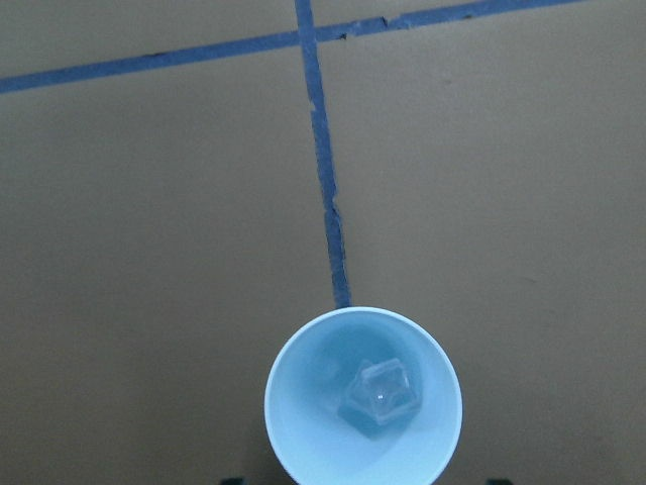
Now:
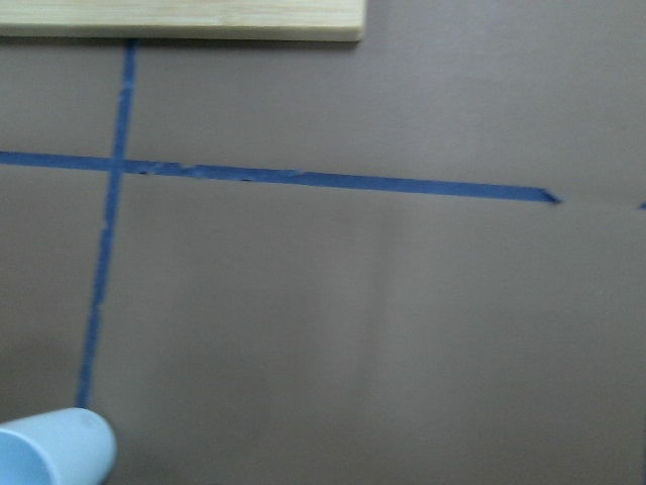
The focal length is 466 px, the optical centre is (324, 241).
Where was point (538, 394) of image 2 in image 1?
out of view
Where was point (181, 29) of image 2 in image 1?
out of view
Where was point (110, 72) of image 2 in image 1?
out of view
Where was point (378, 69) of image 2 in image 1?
out of view
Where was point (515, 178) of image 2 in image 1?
out of view
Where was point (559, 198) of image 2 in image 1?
out of view
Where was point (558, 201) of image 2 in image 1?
out of view
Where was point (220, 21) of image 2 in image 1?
out of view
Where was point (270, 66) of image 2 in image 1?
out of view
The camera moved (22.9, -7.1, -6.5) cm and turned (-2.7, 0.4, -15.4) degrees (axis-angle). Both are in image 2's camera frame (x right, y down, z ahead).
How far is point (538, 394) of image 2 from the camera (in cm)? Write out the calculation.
Match in image 1: out of view, so can't triangulate
Estimated depth ≈ 32.6 cm
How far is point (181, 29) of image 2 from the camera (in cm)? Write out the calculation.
Match in image 1: out of view, so can't triangulate
Estimated depth ≈ 34.0 cm
